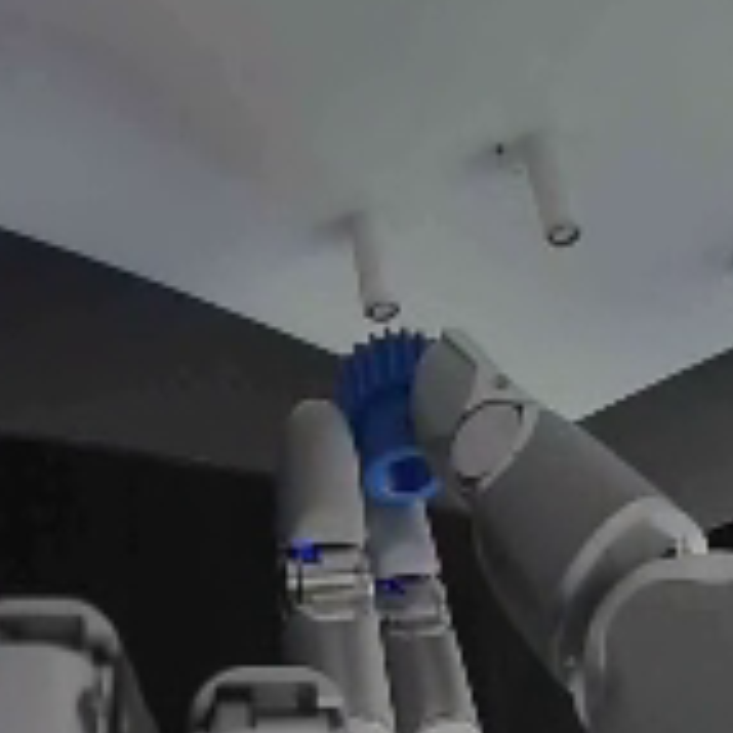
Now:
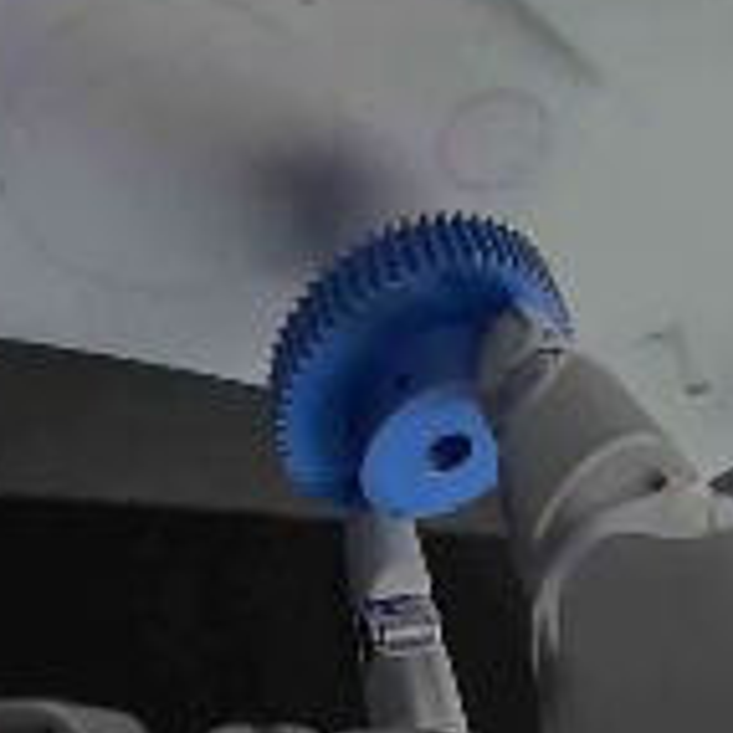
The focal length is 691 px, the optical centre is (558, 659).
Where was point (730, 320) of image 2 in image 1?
[620, 149]
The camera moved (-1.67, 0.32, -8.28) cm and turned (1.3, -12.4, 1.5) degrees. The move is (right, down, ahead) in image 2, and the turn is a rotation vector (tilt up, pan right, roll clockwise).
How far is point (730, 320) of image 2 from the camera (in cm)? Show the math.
In image 1: (620, 149)
Lens distortion: too large to triangulate
Depth ≈ 21.4 cm
